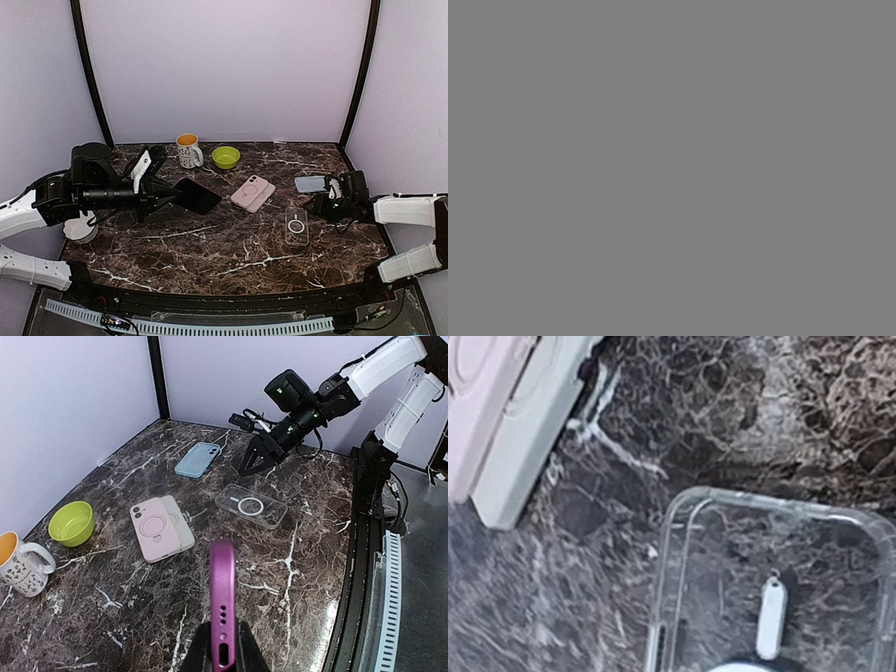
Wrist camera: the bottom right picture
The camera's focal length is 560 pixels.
Identify the one closer to the camera: the spot at pixel x=515, y=648 or the spot at pixel x=709, y=560. the spot at pixel x=709, y=560
I'd like to know which is nearer the camera: the spot at pixel x=484, y=412 or the spot at pixel x=806, y=526. the spot at pixel x=806, y=526
The spot at pixel x=456, y=642 further away than the spot at pixel x=828, y=450? yes
Let me know the depth of the spot at pixel x=656, y=554. approx. 190 mm
What is the direct line distance between the spot at pixel x=656, y=554 and the spot at pixel x=828, y=450? approx. 71 mm
